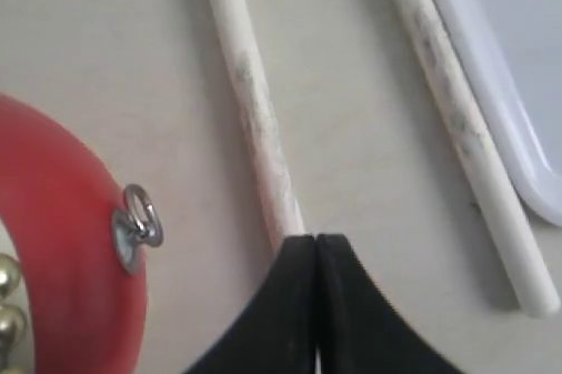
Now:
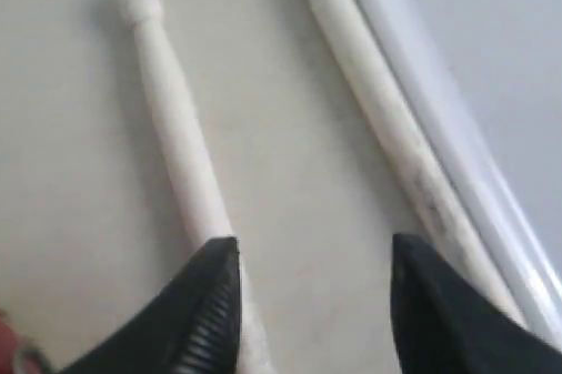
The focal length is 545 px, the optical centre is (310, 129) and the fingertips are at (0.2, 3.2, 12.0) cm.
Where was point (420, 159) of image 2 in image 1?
[420, 1]
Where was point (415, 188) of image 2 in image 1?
[414, 25]
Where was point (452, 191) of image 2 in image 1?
[445, 32]
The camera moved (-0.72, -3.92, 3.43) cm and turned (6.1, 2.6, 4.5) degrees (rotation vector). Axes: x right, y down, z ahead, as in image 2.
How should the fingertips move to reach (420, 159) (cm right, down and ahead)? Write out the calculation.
In image 1: (420, 1)
Lens distortion: small
Without the rotation = (420, 1) rotated by (-6.1, -2.6, -4.5) degrees = (385, 55)
Parallax in y = 55 - 159 = -104 px
Pixels from centre = 55 - 129 = -74 px
Depth = (focal length × move down - pixels from centre × move ahead) / parallax = (545 × (-3.92) - (-74) × 3.43) / (-104) = (-2136.4 - (-253.82)) / (-104) = -1882.58 / (-104) = 18.1 cm
Right of the camera = (x - centre x) × depth / focal length = (420 - 310) × 18.1 / 545 = 3.7 cm
Down from the camera = (y - centre y) × depth / focal length = (159 - 129) × 18.1 / 545 = 1.0 cm
From the fingertips = (right, down, depth) - fingertips = (3.7, 1.0, 18.1) - (0.2, 3.2, 12.0) = (3.5, -2.2, 6.1) cm
If I closed now, would that point be between the fingertips? no
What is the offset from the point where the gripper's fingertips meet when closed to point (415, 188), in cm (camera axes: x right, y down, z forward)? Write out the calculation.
In image 1: (414, 25)
Lens distortion: small
Without the rotation = (414, 25) rotated by (-6.1, -2.6, -4.5) degrees = (381, 78)
Parallax in y = 78 - 188 = -110 px
Pixels from centre = 78 - 129 = -51 px
Depth = (focal length × move down - pixels from centre × move ahead) / parallax = (545 × (-3.92) - (-51) × 3.43) / (-110) = (-2136.4 - (-174.93)) / (-110) = -1961.47 / (-110) = 17.8 cm
Right of the camera = (x - centre x) × depth / focal length = (415 - 310) × 17.8 / 545 = 3.4 cm
Down from the camera = (y - centre y) × depth / focal length = (188 - 129) × 17.8 / 545 = 1.9 cm
From the fingertips = (right, down, depth) - fingertips = (3.4, 1.9, 17.8) - (0.2, 3.2, 12.0) = (3.2, -1.3, 5.8) cm
If I closed now, would that point be between the fingertips? no
